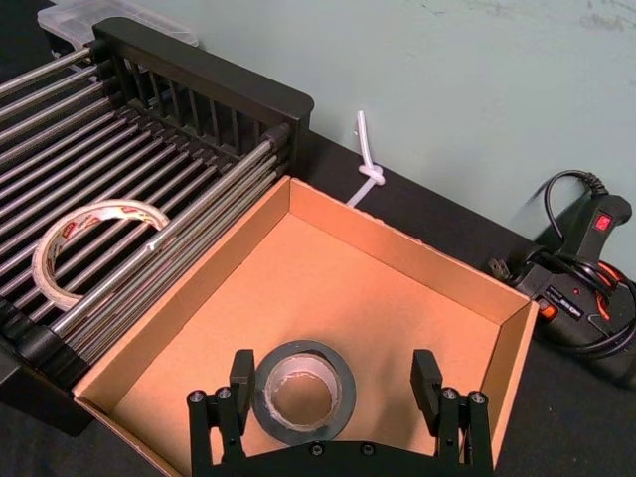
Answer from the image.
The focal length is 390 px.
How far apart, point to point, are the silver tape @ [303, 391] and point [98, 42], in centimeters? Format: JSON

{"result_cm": 32.8}

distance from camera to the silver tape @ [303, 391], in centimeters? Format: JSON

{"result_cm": 24.3}

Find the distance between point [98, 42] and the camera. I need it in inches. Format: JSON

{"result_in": 12.9}

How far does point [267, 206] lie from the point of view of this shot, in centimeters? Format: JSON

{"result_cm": 28.9}

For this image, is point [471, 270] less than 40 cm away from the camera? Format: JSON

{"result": true}

